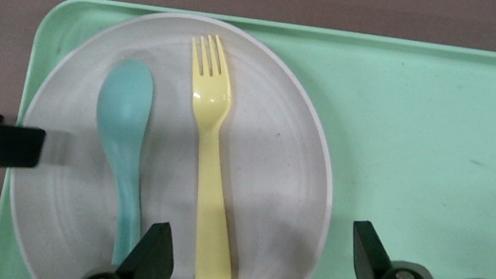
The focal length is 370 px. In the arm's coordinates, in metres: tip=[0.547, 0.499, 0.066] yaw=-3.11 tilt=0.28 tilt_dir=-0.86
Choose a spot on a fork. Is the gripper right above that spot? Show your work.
Fork: pixel (211, 91)
Going straight down, the gripper lands at: (285, 208)
Gap right in the image ≈ -0.043 m
Gap up in the image ≈ 0.071 m
Image right, in the arm's axes = (cos(yaw), sin(yaw)) = (cos(-3.11), sin(-3.11)) = (-1.000, -0.032)
Image up, in the arm's axes = (-sin(yaw), cos(yaw)) = (0.032, -1.000)
Move = gap right × image right + gap up × image up = -0.043 × (-1.000, -0.032) + 0.071 × (0.032, -1.000) = (0.045, -0.070) m
New position = tip + move = (0.547, 0.499) + (0.045, -0.070) = (0.592, 0.429) m
Length of the move = √(0.045² + (-0.070)²) = 0.083 m
Lined up (within 0.02 m)? 0.083 ≥ 0.02, so no
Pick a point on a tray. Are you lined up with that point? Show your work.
Tray: pixel (458, 145)
Going straight down, the gripper lands at: (285, 208)
Gap right in the image ≈ 0.101 m
Gap up in the image ≈ 0.037 m
Image right, in the arm's axes = (cos(yaw), sin(yaw)) = (cos(-3.11), sin(-3.11)) = (-1.000, -0.032)
Image up, in the arm's axes = (-sin(yaw), cos(yaw)) = (0.032, -1.000)
Move = gap right × image right + gap up × image up = 0.101 × (-1.000, -0.032) + 0.037 × (0.032, -1.000) = (-0.100, -0.040) m
New position = tip + move = (0.547, 0.499) + (-0.100, -0.040) = (0.447, 0.459) m
Length of the move = √((-0.100)² + (-0.040)²) = 0.108 m
Lined up (within 0.02 m)? 0.108 ≥ 0.02, so no
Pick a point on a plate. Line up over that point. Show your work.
Plate: pixel (275, 153)
Going straight down, the gripper lands at: (285, 208)
Gap right in the image ≈ -0.006 m
Gap up in the image ≈ 0.033 m
Image right, in the arm's axes = (cos(yaw), sin(yaw)) = (cos(-3.11), sin(-3.11)) = (-1.000, -0.032)
Image up, in the arm's axes = (-sin(yaw), cos(yaw)) = (0.032, -1.000)
Move = gap right × image right + gap up × image up = -0.006 × (-1.000, -0.032) + 0.033 × (0.032, -1.000) = (0.007, -0.033) m
New position = tip + move = (0.547, 0.499) + (0.007, -0.033) = (0.554, 0.466) m
Length of the move = √(0.007² + (-0.033)²) = 0.034 m
Lined up already (within 0.02 m)? 0.034 ≥ 0.02, so no
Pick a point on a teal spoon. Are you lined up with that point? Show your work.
Teal spoon: pixel (127, 89)
Going straight down, the gripper lands at: (285, 208)
Gap right in the image ≈ -0.096 m
Gap up in the image ≈ 0.074 m
Image right, in the arm's axes = (cos(yaw), sin(yaw)) = (cos(-3.11), sin(-3.11)) = (-1.000, -0.032)
Image up, in the arm's axes = (-sin(yaw), cos(yaw)) = (0.032, -1.000)
Move = gap right × image right + gap up × image up = -0.096 × (-1.000, -0.032) + 0.074 × (0.032, -1.000) = (0.098, -0.071) m
New position = tip + move = (0.547, 0.499) + (0.098, -0.071) = (0.645, 0.428) m
Length of the move = √(0.098² + (-0.071)²) = 0.121 m
Lined up (within 0.02 m)? 0.121 ≥ 0.02, so no
